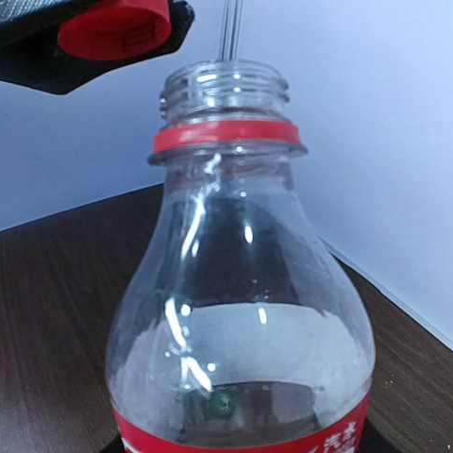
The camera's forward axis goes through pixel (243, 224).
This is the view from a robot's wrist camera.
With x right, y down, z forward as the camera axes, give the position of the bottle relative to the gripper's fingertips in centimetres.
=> (-0.2, -3.1, -3.5)
